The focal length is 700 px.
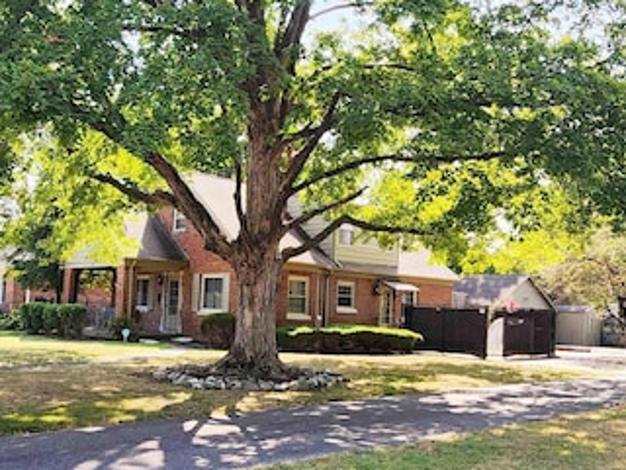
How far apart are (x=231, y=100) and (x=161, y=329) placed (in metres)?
18.6

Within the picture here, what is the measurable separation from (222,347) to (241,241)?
28.9ft

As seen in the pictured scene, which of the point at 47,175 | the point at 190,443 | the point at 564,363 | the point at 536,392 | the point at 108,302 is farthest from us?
the point at 108,302

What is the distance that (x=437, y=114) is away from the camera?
420 inches

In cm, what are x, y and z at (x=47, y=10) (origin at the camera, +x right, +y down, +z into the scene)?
(-367, -310, 1003)

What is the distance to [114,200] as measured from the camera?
17.4 metres

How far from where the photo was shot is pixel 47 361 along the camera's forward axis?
57.4 feet

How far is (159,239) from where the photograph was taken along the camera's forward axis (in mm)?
26383

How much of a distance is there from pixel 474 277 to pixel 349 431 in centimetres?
3324

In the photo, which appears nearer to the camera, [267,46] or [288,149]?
[267,46]

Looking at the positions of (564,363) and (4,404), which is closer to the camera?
(4,404)

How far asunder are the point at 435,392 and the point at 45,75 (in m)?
8.84

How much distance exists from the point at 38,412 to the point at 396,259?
20.1 metres

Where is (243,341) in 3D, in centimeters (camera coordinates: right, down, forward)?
(-140, 217, 1413)

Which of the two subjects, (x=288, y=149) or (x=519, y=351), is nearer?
(x=288, y=149)

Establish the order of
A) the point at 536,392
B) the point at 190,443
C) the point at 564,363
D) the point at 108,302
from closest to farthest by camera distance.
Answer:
1. the point at 190,443
2. the point at 536,392
3. the point at 564,363
4. the point at 108,302

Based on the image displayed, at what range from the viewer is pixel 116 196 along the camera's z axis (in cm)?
1731

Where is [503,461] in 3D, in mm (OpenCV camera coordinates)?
(1984, 2348, 7066)

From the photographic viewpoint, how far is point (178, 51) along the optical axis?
31.0ft

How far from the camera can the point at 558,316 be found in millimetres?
39189

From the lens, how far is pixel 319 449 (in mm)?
7776

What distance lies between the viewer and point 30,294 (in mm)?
32412

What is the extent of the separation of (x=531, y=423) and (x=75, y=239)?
13.0m
